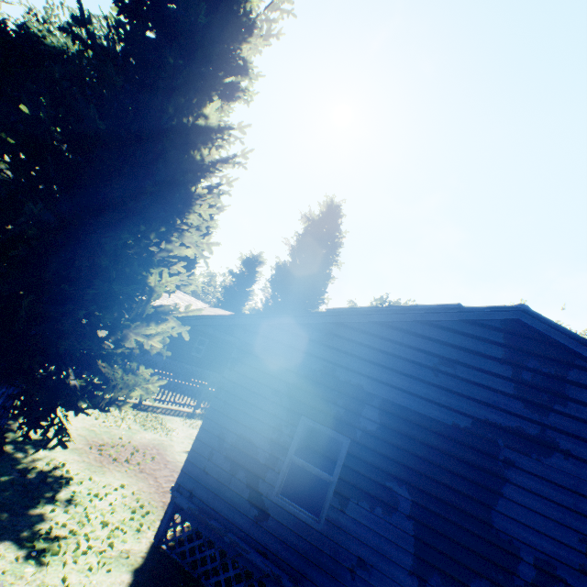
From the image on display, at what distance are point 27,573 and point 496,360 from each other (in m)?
8.27

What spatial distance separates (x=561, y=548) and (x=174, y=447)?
35.2ft

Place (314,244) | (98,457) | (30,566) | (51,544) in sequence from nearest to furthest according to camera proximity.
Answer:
(30,566)
(51,544)
(98,457)
(314,244)

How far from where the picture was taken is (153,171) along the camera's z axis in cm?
745

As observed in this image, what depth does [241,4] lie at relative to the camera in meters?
8.62

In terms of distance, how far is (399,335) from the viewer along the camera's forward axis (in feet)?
19.4

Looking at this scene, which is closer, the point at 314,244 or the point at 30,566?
the point at 30,566

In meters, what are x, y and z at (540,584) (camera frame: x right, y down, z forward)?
(3.50, 4.12, 4.16)

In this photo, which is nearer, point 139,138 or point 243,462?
point 243,462

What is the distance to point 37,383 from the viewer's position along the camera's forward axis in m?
5.88

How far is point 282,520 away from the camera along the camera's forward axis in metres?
5.42

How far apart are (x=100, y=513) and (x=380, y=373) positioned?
6572 mm

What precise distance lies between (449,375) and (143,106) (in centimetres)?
878

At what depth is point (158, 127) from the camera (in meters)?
6.73

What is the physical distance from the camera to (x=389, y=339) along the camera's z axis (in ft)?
19.5

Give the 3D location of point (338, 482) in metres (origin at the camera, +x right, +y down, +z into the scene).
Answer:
(0.83, 3.45, 5.35)

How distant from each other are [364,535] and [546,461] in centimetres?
313

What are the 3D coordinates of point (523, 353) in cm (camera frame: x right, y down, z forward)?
(404, 106, 516)

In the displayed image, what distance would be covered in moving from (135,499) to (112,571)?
7.20 ft

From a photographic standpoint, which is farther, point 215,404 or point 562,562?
point 215,404

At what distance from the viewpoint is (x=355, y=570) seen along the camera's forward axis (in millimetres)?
4848

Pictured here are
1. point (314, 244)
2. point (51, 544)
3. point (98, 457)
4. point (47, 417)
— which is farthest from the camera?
point (314, 244)

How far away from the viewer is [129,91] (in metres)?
7.34
